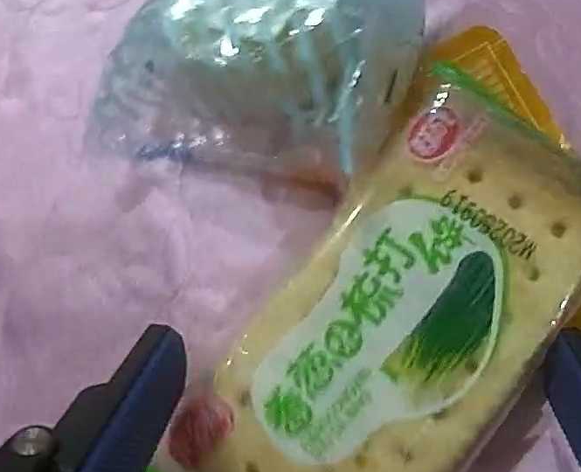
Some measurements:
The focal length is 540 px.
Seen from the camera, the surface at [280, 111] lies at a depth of 12.4 cm.
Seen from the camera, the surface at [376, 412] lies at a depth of 9.8 cm.
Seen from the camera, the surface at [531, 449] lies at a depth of 10.8 cm.
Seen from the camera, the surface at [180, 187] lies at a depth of 14.9 cm.
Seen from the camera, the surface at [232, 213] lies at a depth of 14.3 cm.
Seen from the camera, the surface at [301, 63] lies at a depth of 11.4 cm.
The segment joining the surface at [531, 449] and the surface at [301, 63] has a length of 10.3 cm.
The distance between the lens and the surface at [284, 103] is 12.1 cm.
